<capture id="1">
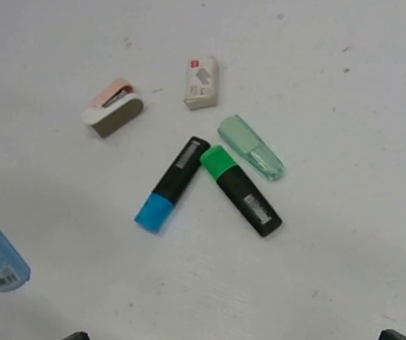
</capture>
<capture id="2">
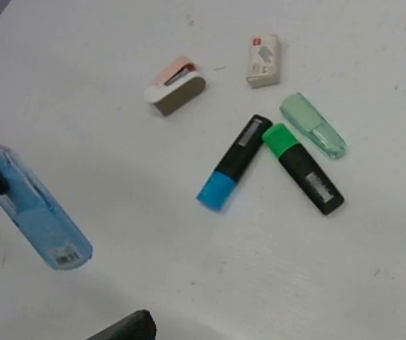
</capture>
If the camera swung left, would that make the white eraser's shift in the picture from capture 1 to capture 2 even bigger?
yes
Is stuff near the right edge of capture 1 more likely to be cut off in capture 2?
yes
